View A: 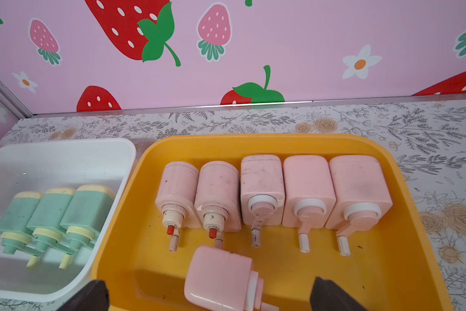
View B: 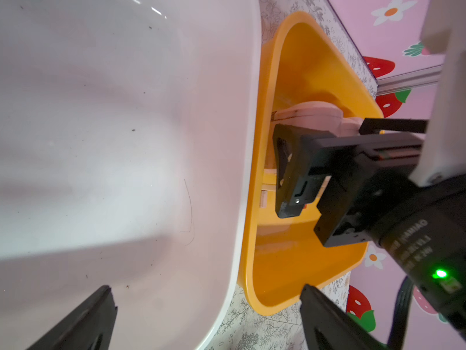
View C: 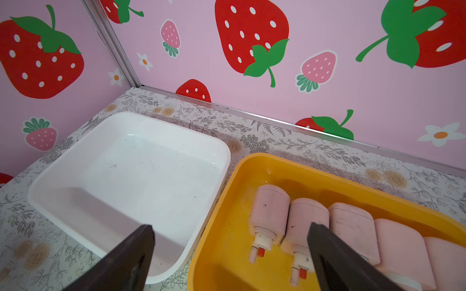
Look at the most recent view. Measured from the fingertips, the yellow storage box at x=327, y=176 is 10.0 inches away.
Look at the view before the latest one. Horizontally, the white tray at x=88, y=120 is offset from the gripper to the left.
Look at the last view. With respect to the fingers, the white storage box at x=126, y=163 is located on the left.
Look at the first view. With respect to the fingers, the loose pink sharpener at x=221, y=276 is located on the right.
